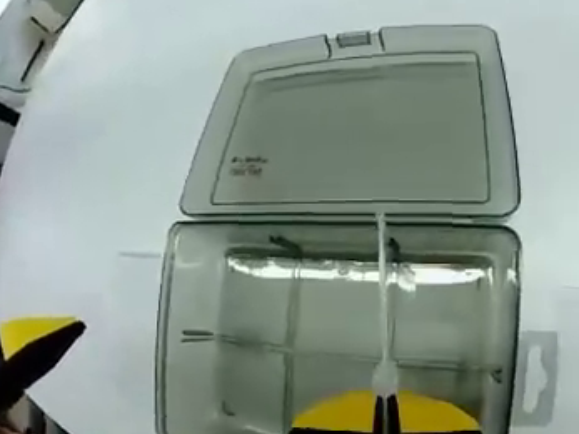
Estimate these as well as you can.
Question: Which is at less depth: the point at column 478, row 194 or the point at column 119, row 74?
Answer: Going with the point at column 478, row 194.

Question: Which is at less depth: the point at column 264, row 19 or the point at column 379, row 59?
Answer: Going with the point at column 379, row 59.

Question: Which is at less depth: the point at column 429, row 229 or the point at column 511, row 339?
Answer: Going with the point at column 511, row 339.

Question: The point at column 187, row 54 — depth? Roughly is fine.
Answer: I'd say 302 mm.

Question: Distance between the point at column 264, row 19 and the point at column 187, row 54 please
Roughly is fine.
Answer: Estimated: 82 mm.

